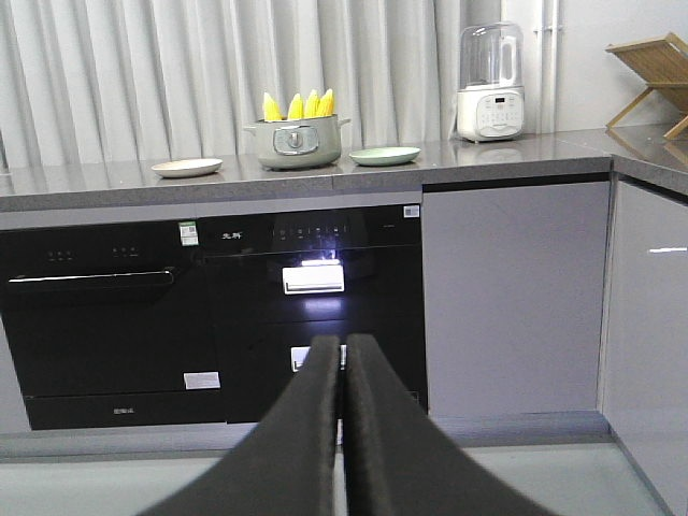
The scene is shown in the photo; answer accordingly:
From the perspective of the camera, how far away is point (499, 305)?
1427 millimetres

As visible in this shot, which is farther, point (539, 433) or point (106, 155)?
point (106, 155)

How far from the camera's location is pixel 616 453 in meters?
1.476

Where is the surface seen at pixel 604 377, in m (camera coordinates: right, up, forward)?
(0.702, -0.361, 1.455)

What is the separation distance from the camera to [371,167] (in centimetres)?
140.1

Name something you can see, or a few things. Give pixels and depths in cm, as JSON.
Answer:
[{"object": "pot", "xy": [296, 141], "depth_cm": 139.7}, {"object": "corn", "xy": [298, 104], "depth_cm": 158.2}, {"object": "wooden rack", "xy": [649, 66], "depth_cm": 162.5}, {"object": "white blender", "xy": [488, 86], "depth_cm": 170.5}]

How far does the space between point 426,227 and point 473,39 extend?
0.777m

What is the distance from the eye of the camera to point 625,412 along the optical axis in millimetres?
1342

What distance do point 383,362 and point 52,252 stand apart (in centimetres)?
154.7

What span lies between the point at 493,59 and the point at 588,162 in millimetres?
587

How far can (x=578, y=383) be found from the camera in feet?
4.878

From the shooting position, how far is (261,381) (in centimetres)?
152.9

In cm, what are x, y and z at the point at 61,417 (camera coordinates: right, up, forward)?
(-82.8, -51.0, 158.5)

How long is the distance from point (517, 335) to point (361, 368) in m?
1.447

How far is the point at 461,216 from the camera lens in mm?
1359

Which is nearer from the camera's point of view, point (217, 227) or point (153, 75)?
point (217, 227)

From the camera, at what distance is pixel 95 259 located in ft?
4.716

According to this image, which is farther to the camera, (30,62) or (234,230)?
(30,62)
